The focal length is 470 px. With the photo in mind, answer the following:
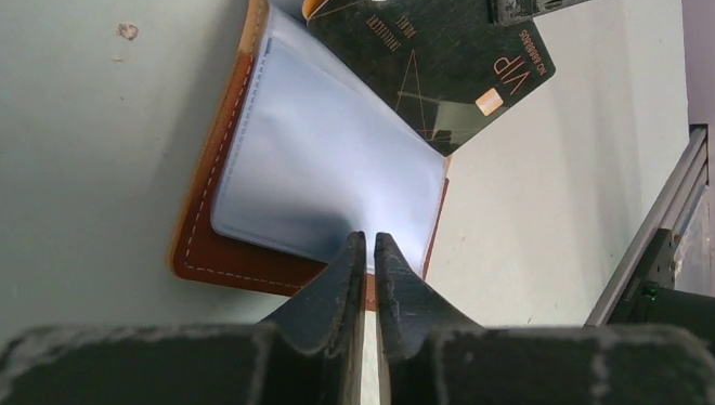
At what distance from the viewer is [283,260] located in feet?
0.436

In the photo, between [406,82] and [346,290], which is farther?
[406,82]

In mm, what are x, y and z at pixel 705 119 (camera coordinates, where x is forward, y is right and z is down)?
(543, 424, -101)

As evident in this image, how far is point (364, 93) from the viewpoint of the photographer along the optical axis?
14.5cm

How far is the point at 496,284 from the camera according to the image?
0.230m

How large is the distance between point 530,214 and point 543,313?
6.3cm

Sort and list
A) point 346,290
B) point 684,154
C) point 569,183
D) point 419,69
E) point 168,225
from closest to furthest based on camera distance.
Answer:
point 346,290, point 168,225, point 419,69, point 569,183, point 684,154

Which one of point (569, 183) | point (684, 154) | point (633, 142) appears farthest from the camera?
point (684, 154)

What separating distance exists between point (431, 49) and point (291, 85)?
0.048 meters

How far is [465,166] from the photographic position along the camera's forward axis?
204mm

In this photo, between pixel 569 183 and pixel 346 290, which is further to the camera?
pixel 569 183

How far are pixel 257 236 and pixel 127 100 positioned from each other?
4.5 centimetres

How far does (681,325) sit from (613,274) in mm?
56

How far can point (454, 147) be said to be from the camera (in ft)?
0.572

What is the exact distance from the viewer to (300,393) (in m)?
0.049

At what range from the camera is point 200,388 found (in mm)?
32

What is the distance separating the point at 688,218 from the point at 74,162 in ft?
1.894

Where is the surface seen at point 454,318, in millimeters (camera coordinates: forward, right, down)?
(81, 17, 20)

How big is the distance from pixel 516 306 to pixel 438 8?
0.551 feet

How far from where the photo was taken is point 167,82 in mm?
115

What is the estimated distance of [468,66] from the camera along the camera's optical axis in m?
0.153

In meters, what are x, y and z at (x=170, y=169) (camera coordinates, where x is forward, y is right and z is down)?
(0.117, -0.046, -0.008)
